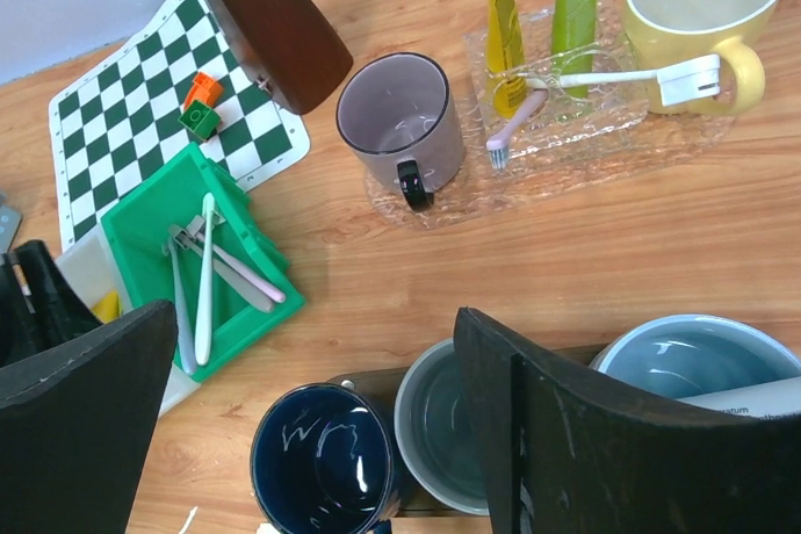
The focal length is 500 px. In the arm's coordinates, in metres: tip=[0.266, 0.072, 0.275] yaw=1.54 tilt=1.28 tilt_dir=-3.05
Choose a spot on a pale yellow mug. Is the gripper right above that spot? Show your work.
Pale yellow mug: pixel (694, 16)
Going straight down, the gripper lands at: (435, 382)
Error right in the image ~ 0.194 m
Error up in the image ~ 0.238 m
Image right, in the arm's axes = (cos(yaw), sin(yaw)) = (cos(1.54), sin(1.54)) = (0.031, 1.000)
Image up, in the arm's axes = (-sin(yaw), cos(yaw)) = (-1.000, 0.031)
Move = error right * image right + error up * image up = 0.194 * (0.031, 1.000) + 0.238 * (-1.000, 0.031) = (-0.232, 0.201) m
Target = tip + move = (0.266, 0.072) + (-0.232, 0.201) = (0.034, 0.273) m
Length of the move = sqrt((-0.232)**2 + 0.201**2) = 0.307 m
Lined up (within 0.02 m)? 0.307 >= 0.02, so no
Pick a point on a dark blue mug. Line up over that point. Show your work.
Dark blue mug: pixel (325, 463)
Going straight down, the gripper lands at: (435, 382)
Error right in the image ~ -0.091 m
Error up in the image ~ -0.046 m
Image right, in the arm's axes = (cos(yaw), sin(yaw)) = (cos(1.54), sin(1.54)) = (0.031, 1.000)
Image up, in the arm's axes = (-sin(yaw), cos(yaw)) = (-1.000, 0.031)
Move = error right * image right + error up * image up = -0.091 * (0.031, 1.000) + (-0.046) * (-1.000, 0.031) = (0.043, -0.092) m
Target = tip + move = (0.266, 0.072) + (0.043, -0.092) = (0.309, -0.020) m
Length of the move = sqrt(0.043**2 + (-0.092)**2) = 0.102 m
Lined up to begin with (within 0.02 m)? 0.102 >= 0.02, so no
